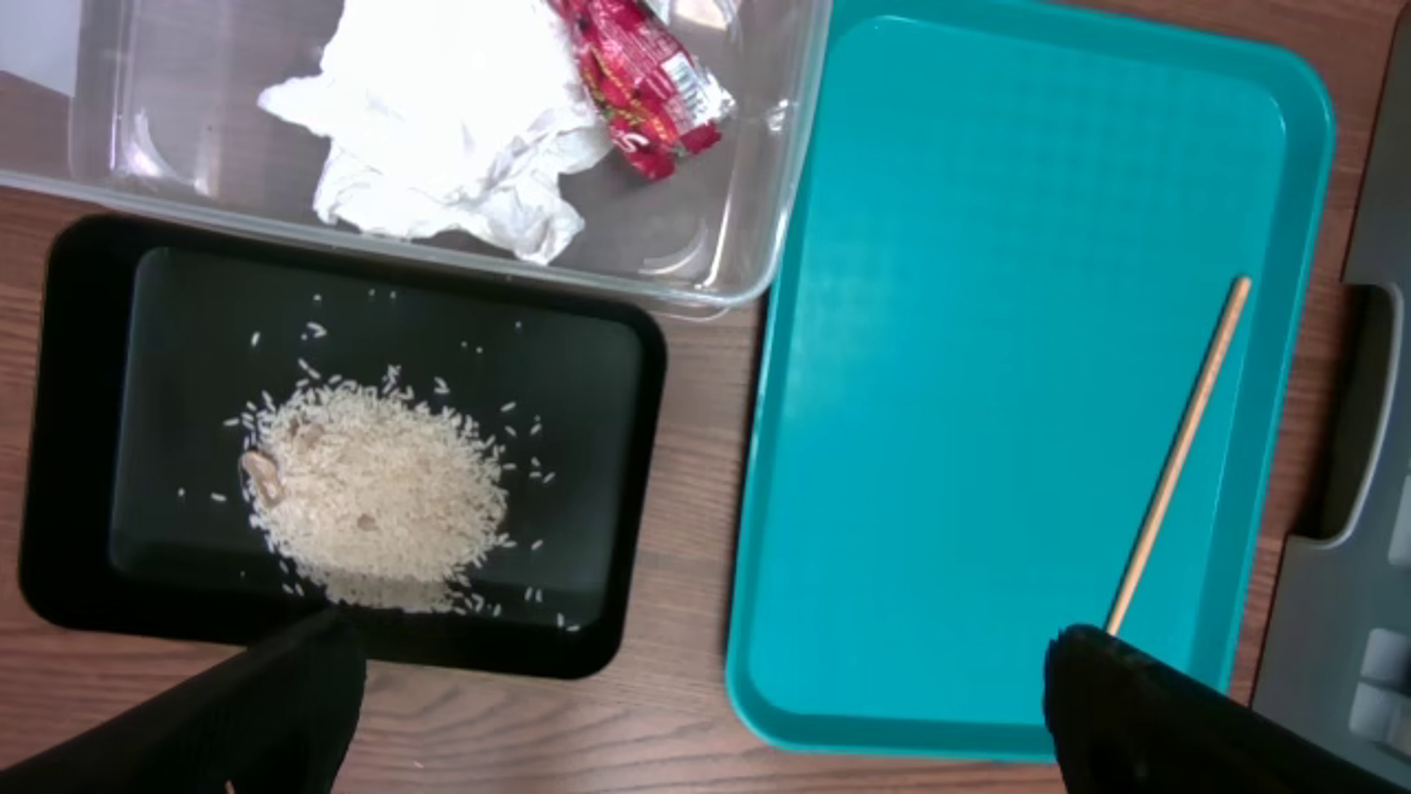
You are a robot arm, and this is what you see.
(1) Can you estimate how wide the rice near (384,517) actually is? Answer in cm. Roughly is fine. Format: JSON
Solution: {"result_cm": 11}
